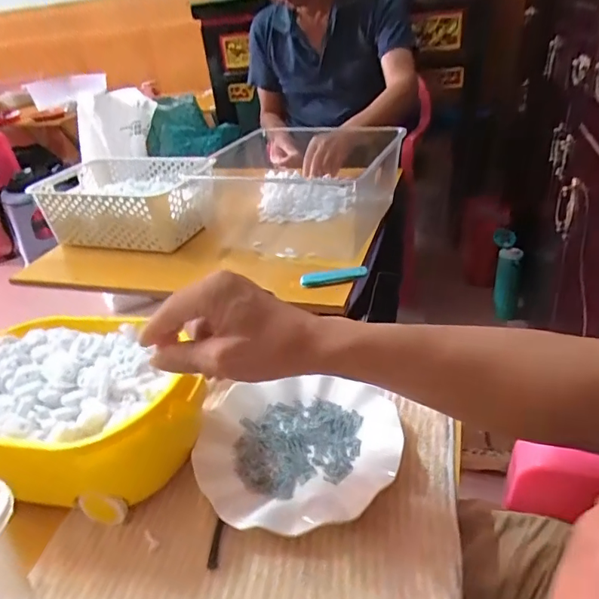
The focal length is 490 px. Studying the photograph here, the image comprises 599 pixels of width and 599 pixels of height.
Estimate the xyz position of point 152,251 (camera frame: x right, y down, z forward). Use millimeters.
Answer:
(-262, -85, 873)

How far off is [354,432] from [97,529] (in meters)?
0.234

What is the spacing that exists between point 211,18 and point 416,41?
65.1 centimetres

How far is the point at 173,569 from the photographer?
1.219 feet

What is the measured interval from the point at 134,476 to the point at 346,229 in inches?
25.66

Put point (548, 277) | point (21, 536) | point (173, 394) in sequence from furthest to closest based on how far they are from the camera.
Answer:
point (548, 277) > point (21, 536) > point (173, 394)

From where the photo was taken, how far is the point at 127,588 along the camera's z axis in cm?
36.5

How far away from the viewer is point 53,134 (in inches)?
97.43

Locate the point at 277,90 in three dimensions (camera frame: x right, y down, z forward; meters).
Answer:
(-0.062, -0.603, 1.415)

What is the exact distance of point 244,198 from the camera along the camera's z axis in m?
1.011

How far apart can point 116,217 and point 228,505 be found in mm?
614

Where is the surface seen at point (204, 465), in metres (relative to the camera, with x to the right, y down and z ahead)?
(-0.083, 0.145, 0.428)

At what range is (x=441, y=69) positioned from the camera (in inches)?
62.78

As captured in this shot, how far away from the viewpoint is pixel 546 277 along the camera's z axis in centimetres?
139.2

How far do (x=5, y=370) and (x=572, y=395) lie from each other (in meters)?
0.468

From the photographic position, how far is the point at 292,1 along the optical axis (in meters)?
1.191

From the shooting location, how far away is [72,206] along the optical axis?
871 millimetres

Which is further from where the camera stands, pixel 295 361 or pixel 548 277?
pixel 548 277

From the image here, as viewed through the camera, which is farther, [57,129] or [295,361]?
[57,129]

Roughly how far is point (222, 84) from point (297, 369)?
1720 mm

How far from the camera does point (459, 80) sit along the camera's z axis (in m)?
1.643

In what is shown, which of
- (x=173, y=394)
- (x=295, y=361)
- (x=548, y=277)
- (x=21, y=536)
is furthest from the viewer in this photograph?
(x=548, y=277)

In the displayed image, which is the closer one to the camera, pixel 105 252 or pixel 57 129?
pixel 105 252
